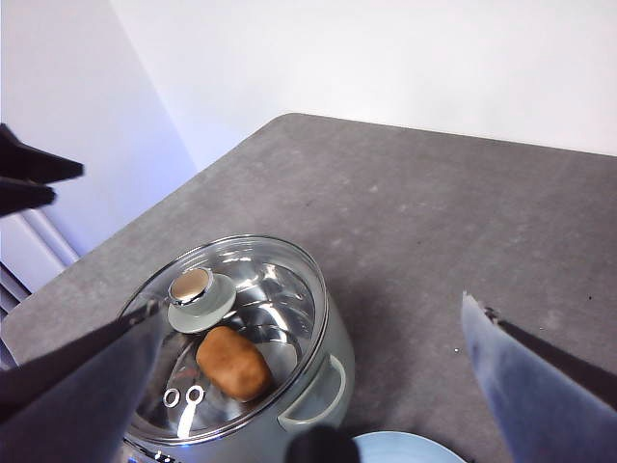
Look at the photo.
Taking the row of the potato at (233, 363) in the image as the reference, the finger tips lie above it.
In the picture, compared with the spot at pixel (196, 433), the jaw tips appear higher.
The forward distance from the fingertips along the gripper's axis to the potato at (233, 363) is 10 in.
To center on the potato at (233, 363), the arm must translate left.
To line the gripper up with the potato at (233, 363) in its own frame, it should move 3 in to the left and 8 in down.
